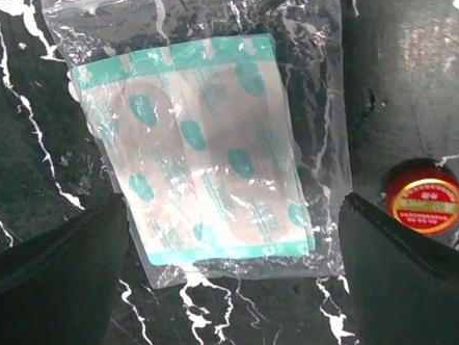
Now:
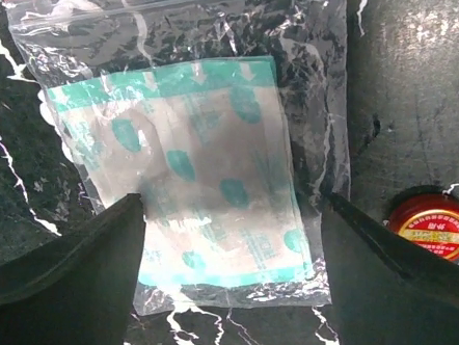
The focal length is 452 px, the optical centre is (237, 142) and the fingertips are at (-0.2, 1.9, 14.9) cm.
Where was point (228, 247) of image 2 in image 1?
[236, 219]
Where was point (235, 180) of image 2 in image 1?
[241, 151]
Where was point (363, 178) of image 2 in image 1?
[362, 151]
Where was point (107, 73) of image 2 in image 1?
[128, 50]
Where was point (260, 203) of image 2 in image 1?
[265, 175]
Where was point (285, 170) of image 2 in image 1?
[287, 143]
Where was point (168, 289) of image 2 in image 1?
[181, 263]
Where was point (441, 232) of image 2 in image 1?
[434, 201]
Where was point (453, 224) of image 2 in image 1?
[445, 194]
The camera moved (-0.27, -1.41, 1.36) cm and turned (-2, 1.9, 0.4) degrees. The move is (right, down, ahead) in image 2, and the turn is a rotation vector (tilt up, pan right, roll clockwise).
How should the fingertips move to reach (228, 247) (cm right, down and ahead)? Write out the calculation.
Match in image 1: (236, 219)
Lens distortion: small
Corrected for the turn = (236, 219) rotated by (2, -1.9, -0.4) degrees = (222, 203)
Disparity in y = 203 - 247 = -44 px
Pixels from centre = 203 - 142 = 61 px
Depth = (focal length * move down - pixels from centre * move ahead) / disparity = (452 * (-1.41) - 61 * 1.36) / (-44) = (-637.32 - 82.96) / (-44) = -720.28 / (-44) = 16.4 cm
Right of the camera = (x - centre x) * depth / focal length = (228 - 237) * 16.4 / 452 = -0.3 cm
Down from the camera = (y - centre y) * depth / focal length = (247 - 142) * 16.4 / 452 = 3.8 cm
From the fingertips = (right, down, depth) - fingertips = (-0.3, 3.8, 16.4) - (-0.2, 1.9, 14.9) = (-0.1, 1.9, 1.5) cm
Between the fingers? no
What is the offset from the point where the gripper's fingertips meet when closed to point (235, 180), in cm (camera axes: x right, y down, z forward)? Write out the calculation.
Match in image 1: (241, 151)
Lens distortion: small
Corrected for the turn = (241, 151) rotated by (2, -1.9, -0.4) degrees = (226, 135)
Disparity in y = 135 - 180 = -45 px
Pixels from centre = 135 - 142 = -7 px
Depth = (focal length * move down - pixels from centre * move ahead) / disparity = (452 * (-1.41) - (-7) * 1.36) / (-45) = (-637.32 - (-9.52)) / (-45) = -627.8 / (-45) = 14.0 cm
Right of the camera = (x - centre x) * depth / focal length = (235 - 237) * 14.0 / 452 = -0.1 cm
Down from the camera = (y - centre y) * depth / focal length = (180 - 142) * 14.0 / 452 = 1.2 cm
From the fingertips = (right, down, depth) - fingertips = (-0.1, 1.2, 14.0) - (-0.2, 1.9, 14.9) = (0.1, -0.7, -0.9) cm
Between the fingers? maybe
